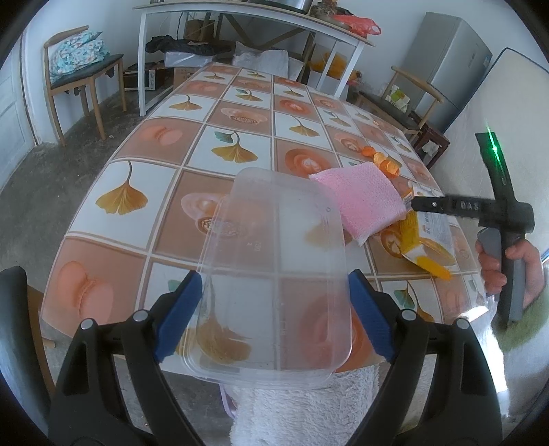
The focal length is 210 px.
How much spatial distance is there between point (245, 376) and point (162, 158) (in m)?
0.215

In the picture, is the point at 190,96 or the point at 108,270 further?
the point at 190,96

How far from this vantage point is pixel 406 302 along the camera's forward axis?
0.563ft

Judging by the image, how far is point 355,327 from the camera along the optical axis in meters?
0.148

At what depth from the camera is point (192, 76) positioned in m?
0.390

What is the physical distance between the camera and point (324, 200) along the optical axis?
21.7 centimetres

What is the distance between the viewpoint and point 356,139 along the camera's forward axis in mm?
370

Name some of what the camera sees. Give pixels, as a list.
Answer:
- clear tray (274, 271)

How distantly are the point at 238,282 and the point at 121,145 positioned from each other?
212 mm

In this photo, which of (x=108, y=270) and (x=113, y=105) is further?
(x=113, y=105)

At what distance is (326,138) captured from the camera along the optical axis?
0.328 metres

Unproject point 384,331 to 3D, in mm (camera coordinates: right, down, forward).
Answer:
(42, 44, 67)

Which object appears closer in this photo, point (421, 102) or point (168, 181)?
point (168, 181)

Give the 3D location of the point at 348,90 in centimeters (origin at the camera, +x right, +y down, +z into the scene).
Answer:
(64.5, -116.3, 156.4)

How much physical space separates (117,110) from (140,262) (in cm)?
153.2

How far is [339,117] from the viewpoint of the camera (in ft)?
1.386

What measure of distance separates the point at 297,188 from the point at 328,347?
6.13 inches

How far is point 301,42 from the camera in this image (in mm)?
1523
